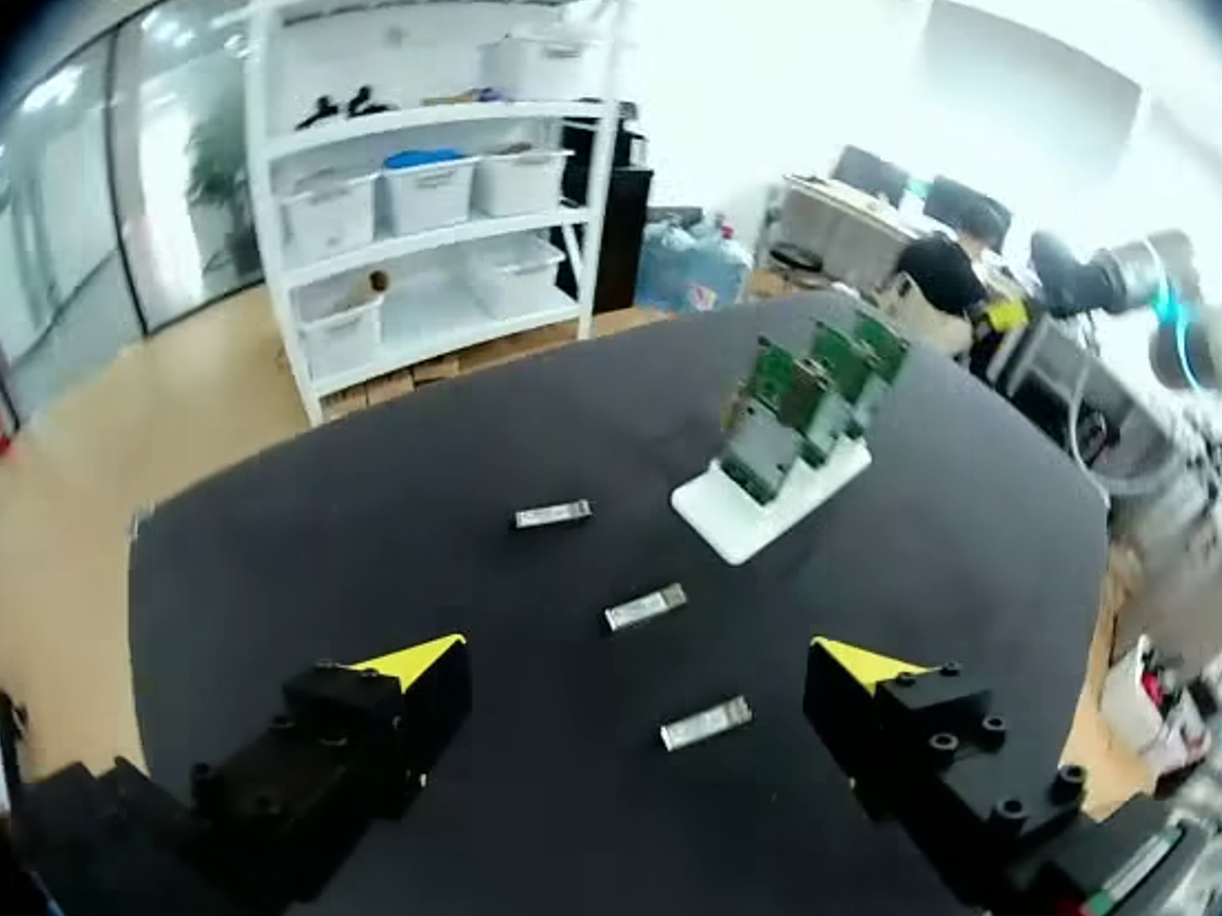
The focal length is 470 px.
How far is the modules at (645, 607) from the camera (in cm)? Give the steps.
True size ≈ 5.8 cm
Opposite edges: (605, 623), (684, 593)
Size in pixels = sqrt((684 - 605)^2 + (623 - 593)^2) = 85 px
Distance from the camera = focal length * true size / size in pixels = 470 * 5.8 / 85 = 32.1 cm
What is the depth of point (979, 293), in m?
1.30
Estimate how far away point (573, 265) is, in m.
1.73
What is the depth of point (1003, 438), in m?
0.56
